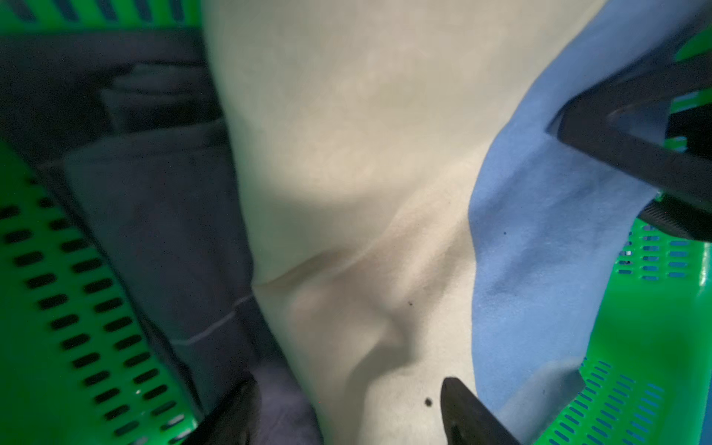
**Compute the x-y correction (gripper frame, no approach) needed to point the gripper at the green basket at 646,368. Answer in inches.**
right by 7.9 in, down by 2.6 in

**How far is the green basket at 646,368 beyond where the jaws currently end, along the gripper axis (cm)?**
around 4.8 cm

